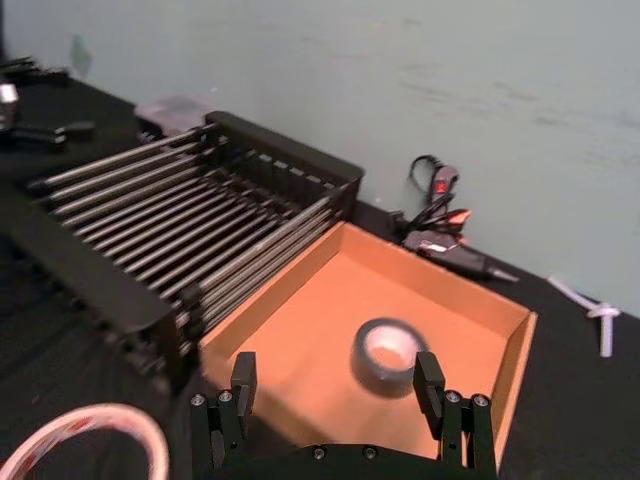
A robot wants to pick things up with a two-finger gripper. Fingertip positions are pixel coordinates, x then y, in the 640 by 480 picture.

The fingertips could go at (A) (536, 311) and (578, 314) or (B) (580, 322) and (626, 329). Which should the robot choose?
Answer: B

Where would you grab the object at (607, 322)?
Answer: [[566, 308], [632, 331]]

